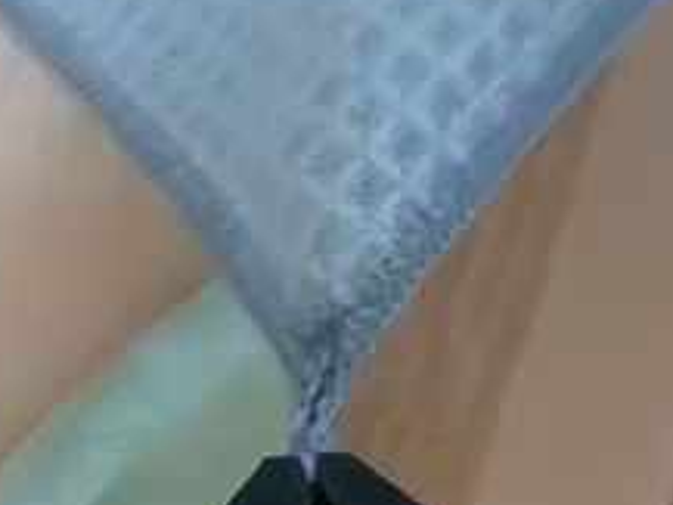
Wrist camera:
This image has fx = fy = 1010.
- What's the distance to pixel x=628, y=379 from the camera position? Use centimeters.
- 23.5 centimeters.
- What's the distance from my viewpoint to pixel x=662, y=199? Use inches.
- 9.0 inches.
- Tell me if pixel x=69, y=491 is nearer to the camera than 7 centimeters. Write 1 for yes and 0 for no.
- 0
